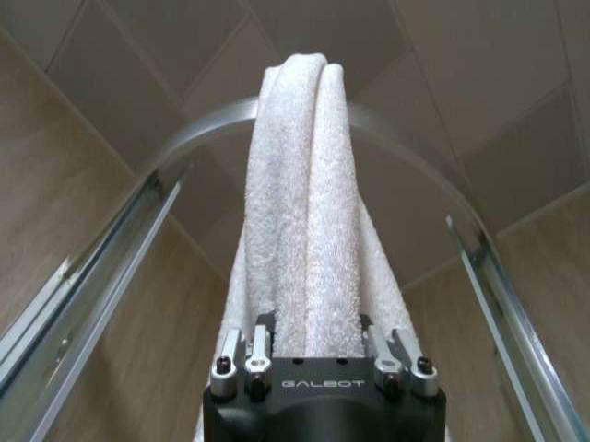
Distance to pixel (186, 297) exceeds distance to pixel (147, 218) by how much, in m?
=> 0.54 meters.
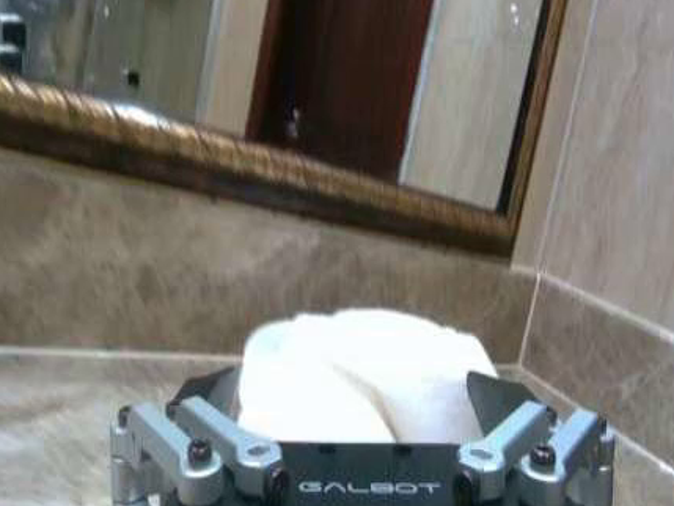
Distance to pixel (401, 30) exceeds distance to pixel (605, 311) by how much, in m?
=> 0.38 meters.
